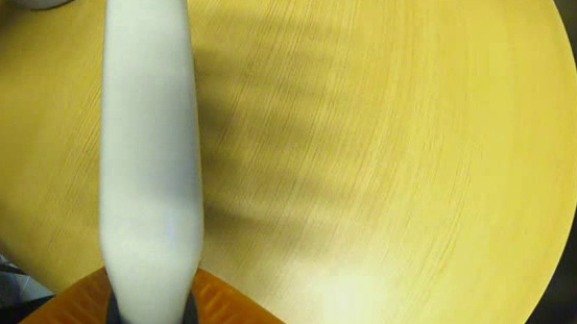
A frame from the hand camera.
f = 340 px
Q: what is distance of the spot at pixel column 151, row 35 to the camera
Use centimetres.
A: Around 10.4 cm.
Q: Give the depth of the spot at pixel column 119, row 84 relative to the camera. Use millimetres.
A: Approximately 96 mm.
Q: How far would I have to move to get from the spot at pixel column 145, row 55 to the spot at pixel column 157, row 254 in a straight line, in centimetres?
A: approx 7.5 cm
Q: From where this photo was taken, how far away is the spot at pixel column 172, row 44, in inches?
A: 4.2 in.
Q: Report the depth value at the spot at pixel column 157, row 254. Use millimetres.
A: I'd say 91 mm.
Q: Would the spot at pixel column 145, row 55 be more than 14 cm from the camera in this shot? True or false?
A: false
